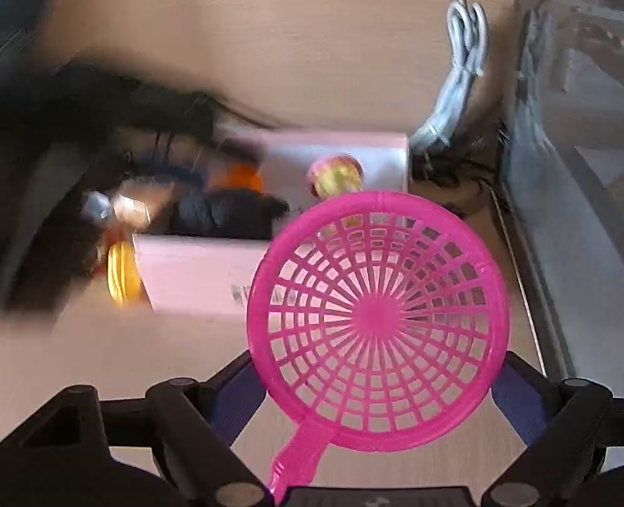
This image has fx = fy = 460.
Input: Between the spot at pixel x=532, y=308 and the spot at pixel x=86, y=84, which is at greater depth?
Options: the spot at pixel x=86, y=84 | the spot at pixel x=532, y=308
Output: the spot at pixel x=532, y=308
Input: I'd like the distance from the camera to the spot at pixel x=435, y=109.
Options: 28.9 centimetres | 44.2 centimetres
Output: 44.2 centimetres
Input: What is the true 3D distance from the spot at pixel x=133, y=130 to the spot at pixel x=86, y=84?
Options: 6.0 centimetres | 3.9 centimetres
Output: 3.9 centimetres
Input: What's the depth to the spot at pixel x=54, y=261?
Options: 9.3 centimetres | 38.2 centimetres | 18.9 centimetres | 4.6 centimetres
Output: 18.9 centimetres
